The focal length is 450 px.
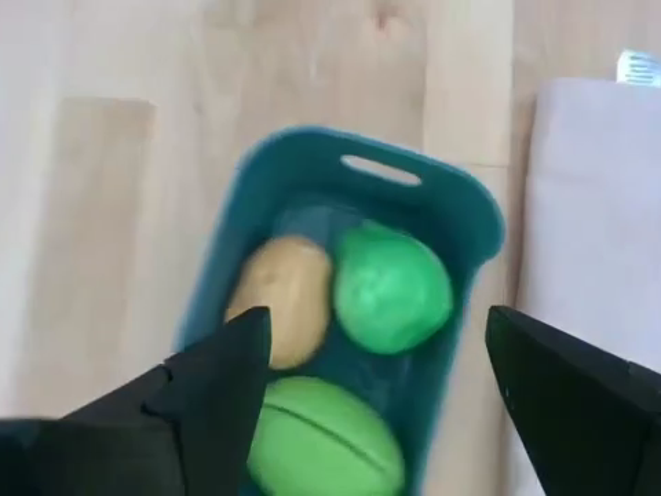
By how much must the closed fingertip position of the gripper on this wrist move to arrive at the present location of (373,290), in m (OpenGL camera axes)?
(0.004, 0.004, -0.064)

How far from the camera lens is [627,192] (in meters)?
0.213

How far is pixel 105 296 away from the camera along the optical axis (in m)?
0.212

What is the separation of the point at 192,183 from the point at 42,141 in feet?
0.252

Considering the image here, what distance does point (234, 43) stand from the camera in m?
0.231

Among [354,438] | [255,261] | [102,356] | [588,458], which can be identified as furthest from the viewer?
[102,356]

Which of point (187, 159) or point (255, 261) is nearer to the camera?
point (255, 261)

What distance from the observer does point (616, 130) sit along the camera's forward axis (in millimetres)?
216

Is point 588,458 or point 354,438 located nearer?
point 588,458

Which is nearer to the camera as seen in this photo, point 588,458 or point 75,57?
point 588,458

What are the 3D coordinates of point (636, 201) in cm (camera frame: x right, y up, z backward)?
(15.0, 2.3, -21.2)

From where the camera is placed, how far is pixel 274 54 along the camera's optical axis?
231 mm

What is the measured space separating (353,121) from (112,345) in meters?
0.158

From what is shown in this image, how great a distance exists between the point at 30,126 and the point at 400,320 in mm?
202

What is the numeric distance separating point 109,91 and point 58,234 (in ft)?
0.247

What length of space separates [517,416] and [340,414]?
0.089 m

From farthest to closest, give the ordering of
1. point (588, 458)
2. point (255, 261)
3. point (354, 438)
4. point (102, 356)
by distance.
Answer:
1. point (102, 356)
2. point (255, 261)
3. point (354, 438)
4. point (588, 458)

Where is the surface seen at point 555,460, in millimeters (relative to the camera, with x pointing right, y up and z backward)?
(41, -38, -78)

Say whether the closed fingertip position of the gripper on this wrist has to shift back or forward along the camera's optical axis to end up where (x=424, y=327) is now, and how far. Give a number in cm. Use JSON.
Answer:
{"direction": "forward", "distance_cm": 6.6}

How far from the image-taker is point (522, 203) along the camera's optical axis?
22.3 cm

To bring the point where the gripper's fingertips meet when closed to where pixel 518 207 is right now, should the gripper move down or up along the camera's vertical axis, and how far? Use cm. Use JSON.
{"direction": "up", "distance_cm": 4.1}

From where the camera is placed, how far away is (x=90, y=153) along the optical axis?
0.221 metres

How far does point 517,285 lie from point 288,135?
134 mm

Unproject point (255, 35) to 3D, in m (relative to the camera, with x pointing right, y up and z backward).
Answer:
(-0.039, 0.110, -0.232)

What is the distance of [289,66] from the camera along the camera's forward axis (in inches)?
9.05

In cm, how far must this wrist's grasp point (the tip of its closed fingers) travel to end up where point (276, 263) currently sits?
7.8

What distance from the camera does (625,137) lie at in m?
0.216
